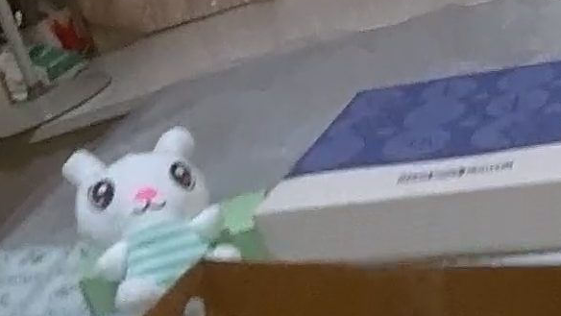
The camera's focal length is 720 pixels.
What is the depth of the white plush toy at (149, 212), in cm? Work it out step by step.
Physical span: about 11.5 cm
Opposite edges: (87, 237), (207, 190)
Apparent span = sqrt((207 - 87)^2 + (237 - 190)^2) = 129 px
Distance = focal length * physical span / apparent span = 720 * 11.5 / 129 = 64.2 cm
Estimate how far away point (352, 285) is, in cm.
49.6
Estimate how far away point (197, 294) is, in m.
0.56
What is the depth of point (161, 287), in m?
0.59
